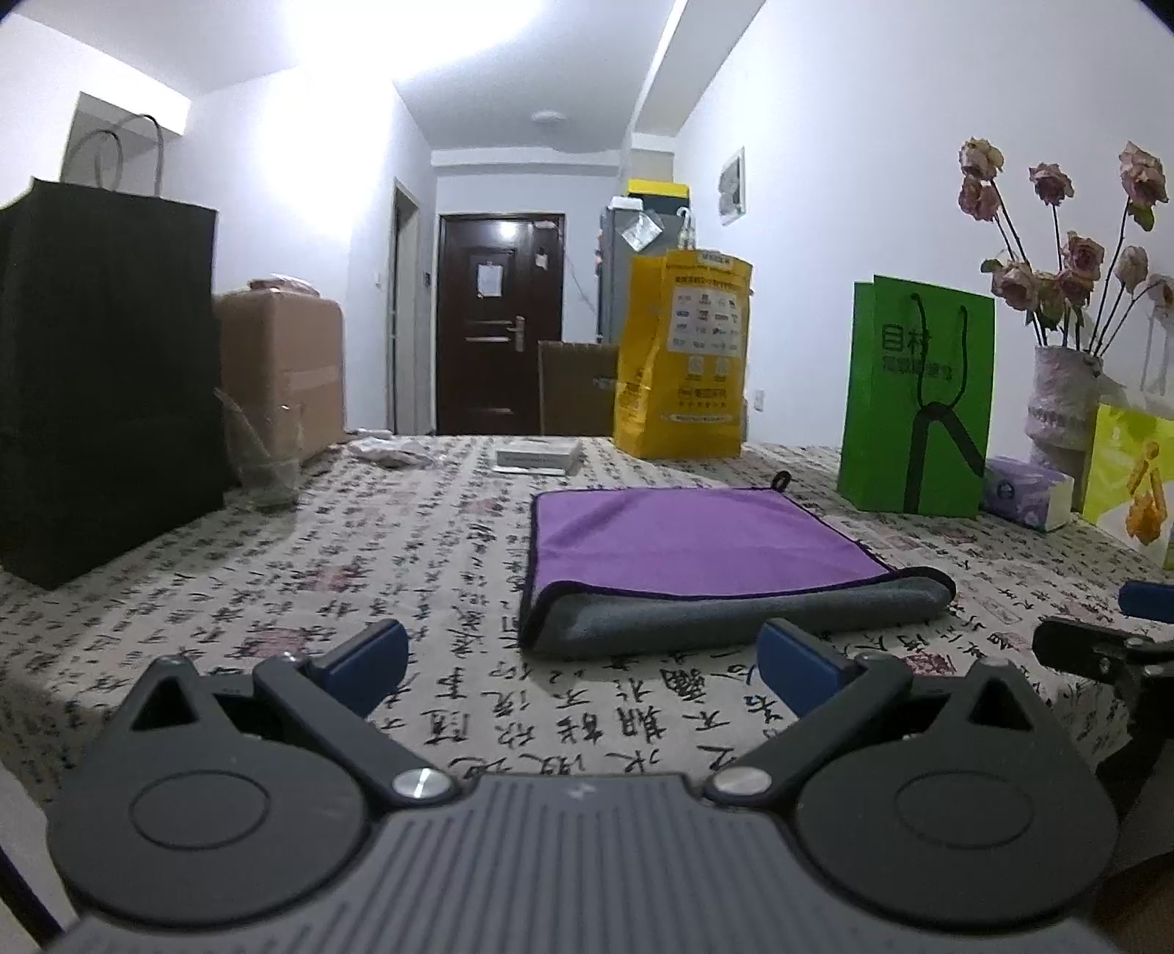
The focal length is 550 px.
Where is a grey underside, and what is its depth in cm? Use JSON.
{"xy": [585, 624], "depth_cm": 28.4}
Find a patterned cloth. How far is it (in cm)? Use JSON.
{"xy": [425, 548], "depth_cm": 42.3}
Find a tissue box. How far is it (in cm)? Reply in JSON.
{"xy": [1029, 494], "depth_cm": 49.8}
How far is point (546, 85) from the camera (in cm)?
292.4
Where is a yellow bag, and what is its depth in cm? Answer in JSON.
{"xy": [682, 346], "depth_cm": 73.4}
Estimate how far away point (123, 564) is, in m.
0.333
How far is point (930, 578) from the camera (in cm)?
32.4
